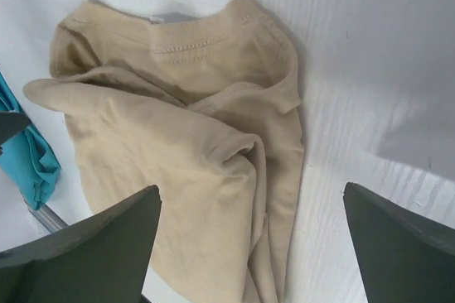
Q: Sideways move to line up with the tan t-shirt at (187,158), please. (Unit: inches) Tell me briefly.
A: Around 1.4 inches left.
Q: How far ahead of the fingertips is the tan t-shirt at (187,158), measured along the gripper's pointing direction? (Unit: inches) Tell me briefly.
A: Looks like 1.1 inches.
